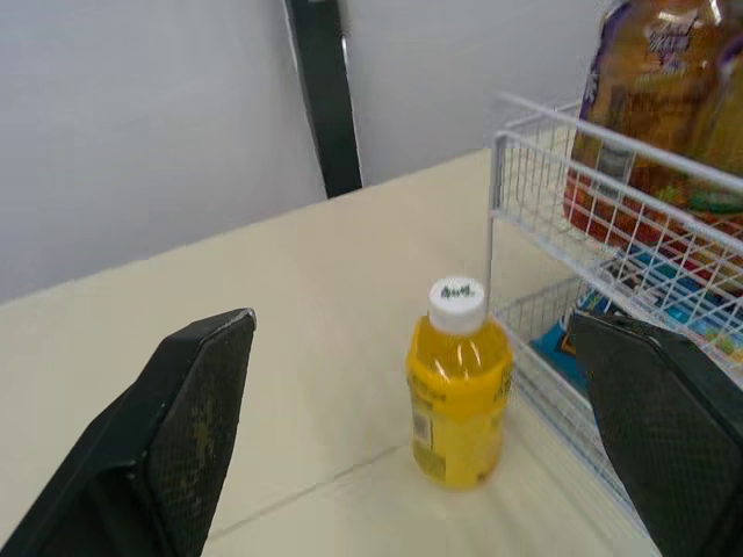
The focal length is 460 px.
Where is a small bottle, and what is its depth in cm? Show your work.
Location: (457, 395)
Edge pixels: (408, 383), (510, 383)
Size in pixels = 510 - 408 = 102 px
Real size ≈ 5.7 cm
Depth = focal length × real size / size in pixels = 460 × 5.7 / 102 = 25.7 cm
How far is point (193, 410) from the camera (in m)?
0.069
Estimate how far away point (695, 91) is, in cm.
19.4
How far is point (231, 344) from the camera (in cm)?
8.7
